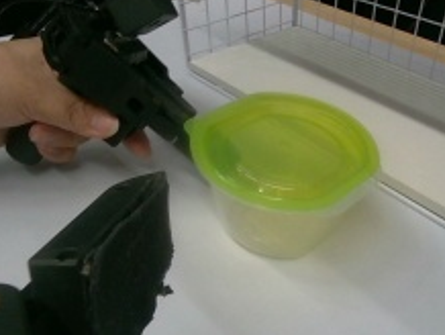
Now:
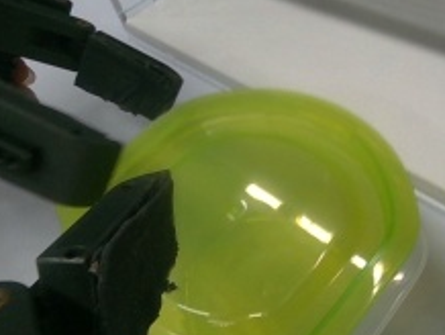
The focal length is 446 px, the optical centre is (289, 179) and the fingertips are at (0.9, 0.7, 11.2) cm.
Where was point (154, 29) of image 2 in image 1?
[208, 67]
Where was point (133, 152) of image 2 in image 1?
[207, 119]
